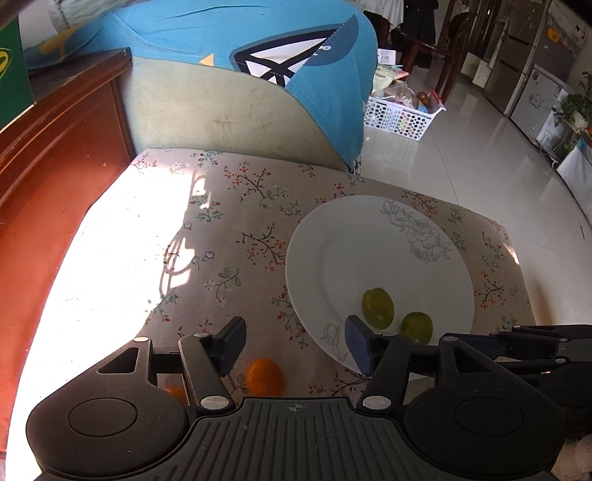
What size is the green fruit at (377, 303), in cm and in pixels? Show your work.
Physical span: about 3.7 cm
Edges: (373, 288), (384, 329)
Span in pixels = sqrt((384 - 373)^2 + (329 - 288)^2) = 42 px
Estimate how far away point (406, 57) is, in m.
1.45
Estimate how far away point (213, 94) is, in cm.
27.8
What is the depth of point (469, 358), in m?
0.08
